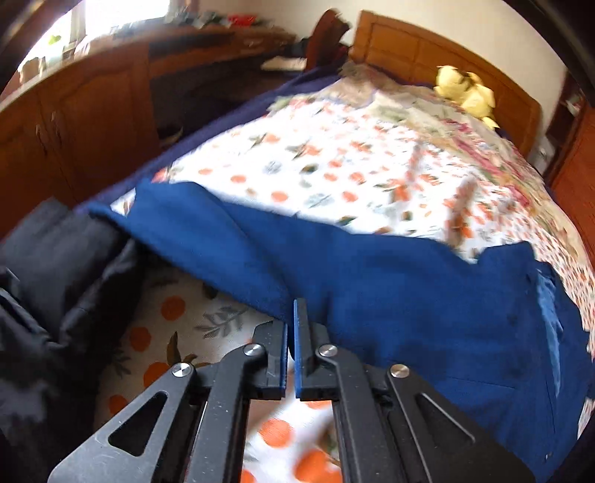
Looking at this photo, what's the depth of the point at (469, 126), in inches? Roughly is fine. 28 in
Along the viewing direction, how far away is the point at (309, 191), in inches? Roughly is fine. 10 in
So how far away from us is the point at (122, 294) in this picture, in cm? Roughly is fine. 11 cm
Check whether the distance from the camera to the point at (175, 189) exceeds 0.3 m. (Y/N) N
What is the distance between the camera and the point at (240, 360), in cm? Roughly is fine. 7 cm
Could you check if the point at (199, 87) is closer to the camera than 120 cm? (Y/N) Y
